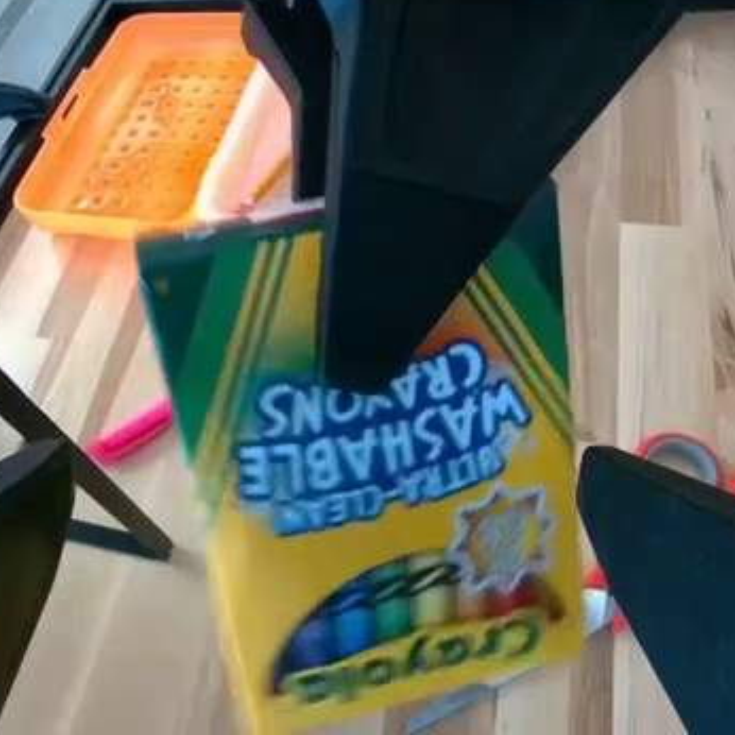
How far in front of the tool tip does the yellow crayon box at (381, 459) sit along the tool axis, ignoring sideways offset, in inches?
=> 0.4
